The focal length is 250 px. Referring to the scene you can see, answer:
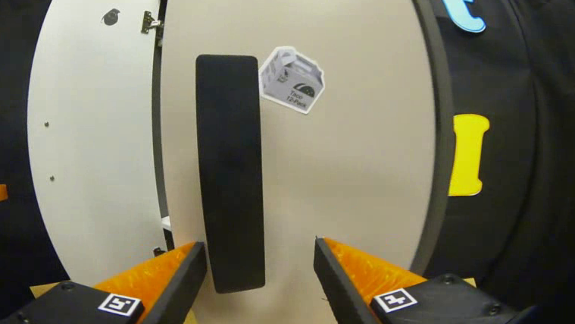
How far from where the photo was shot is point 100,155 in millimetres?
310

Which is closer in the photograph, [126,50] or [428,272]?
[126,50]

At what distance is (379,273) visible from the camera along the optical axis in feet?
0.343

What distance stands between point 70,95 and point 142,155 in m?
0.185

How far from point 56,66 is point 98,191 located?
0.245 metres

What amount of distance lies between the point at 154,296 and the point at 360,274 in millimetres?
97

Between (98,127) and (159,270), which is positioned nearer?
(159,270)

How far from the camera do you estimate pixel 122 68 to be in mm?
323

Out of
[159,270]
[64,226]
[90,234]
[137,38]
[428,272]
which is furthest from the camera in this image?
[428,272]

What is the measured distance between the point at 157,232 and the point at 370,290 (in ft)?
1.504

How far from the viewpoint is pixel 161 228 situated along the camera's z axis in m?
0.433

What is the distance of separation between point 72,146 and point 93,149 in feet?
0.130

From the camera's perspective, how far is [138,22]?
1.070 ft

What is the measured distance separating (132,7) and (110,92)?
0.683ft

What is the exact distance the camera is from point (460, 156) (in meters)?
0.668

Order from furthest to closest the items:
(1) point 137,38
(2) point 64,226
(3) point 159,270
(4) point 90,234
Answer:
(1) point 137,38, (4) point 90,234, (2) point 64,226, (3) point 159,270

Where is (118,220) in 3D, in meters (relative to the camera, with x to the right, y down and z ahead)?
(-0.294, 0.129, 0.345)

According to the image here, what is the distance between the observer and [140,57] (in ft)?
1.156

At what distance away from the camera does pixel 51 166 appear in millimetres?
228

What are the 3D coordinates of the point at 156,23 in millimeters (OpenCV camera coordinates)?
(-260, -318, 361)

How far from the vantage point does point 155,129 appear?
40.8 centimetres

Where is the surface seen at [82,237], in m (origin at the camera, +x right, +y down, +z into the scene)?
(-0.326, 0.156, 0.274)

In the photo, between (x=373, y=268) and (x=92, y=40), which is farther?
(x=92, y=40)
